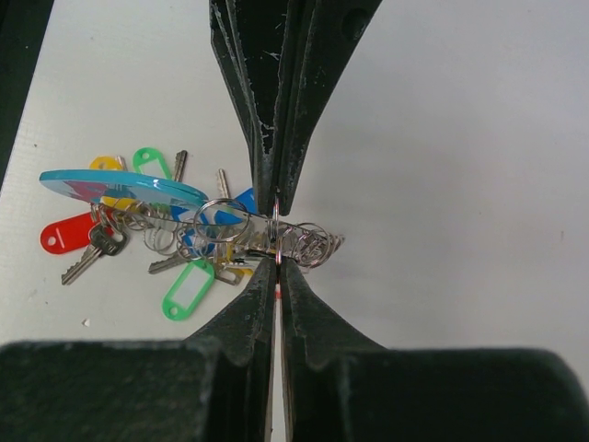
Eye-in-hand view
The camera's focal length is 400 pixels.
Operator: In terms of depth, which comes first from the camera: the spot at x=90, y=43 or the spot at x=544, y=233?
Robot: the spot at x=90, y=43
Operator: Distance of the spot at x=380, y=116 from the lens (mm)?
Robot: 387 mm
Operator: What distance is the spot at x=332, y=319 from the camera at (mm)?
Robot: 91 mm
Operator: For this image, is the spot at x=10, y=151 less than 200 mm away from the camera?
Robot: no
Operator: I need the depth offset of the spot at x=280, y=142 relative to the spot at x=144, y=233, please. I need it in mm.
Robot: -152 mm
